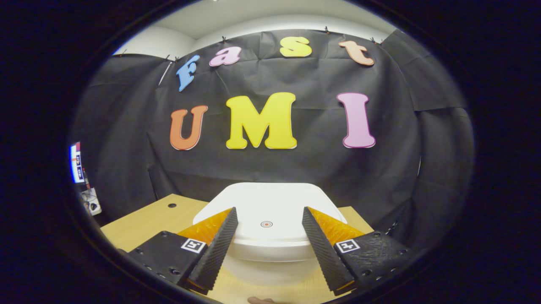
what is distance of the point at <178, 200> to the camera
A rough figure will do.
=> 26 inches
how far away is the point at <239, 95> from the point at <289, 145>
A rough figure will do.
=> 16 inches
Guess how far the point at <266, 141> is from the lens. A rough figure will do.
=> 25 inches
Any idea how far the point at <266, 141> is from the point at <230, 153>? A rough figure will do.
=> 8 inches
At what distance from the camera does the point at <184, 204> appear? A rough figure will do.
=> 24 inches
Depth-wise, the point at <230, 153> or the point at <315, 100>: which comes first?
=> The point at <315, 100>
